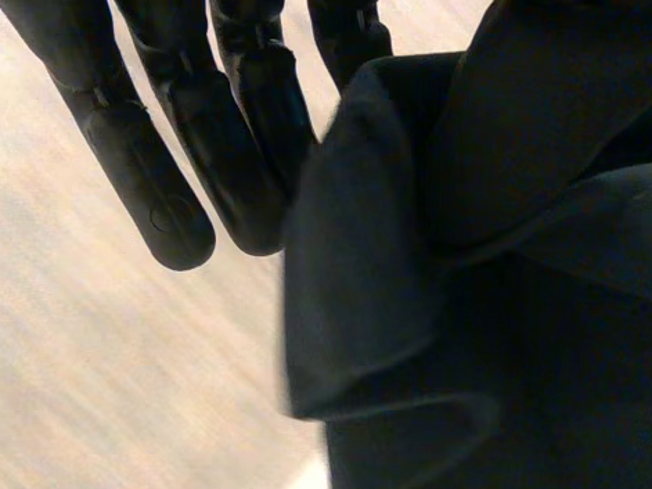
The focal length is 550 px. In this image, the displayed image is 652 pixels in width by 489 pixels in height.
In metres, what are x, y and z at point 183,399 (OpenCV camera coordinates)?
(-0.144, 0.157, 0.542)

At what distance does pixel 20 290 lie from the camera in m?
0.49

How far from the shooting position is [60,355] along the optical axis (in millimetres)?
503

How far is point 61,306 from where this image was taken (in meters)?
0.51

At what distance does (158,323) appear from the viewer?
1.773 ft

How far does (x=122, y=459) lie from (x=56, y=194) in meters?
0.26

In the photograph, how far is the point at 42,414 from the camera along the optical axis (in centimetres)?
49.1

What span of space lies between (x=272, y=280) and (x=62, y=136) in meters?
0.25

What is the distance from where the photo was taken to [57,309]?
50.6cm

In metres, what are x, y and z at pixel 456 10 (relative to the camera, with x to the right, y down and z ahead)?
(0.174, -0.313, 0.732)

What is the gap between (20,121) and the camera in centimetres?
51.1

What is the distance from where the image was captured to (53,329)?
1.648 ft

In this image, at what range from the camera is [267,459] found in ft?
1.86

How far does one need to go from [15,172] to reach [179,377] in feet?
0.82

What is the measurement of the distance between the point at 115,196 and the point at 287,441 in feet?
1.02

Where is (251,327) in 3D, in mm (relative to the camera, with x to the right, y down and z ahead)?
(-80, 89, 577)
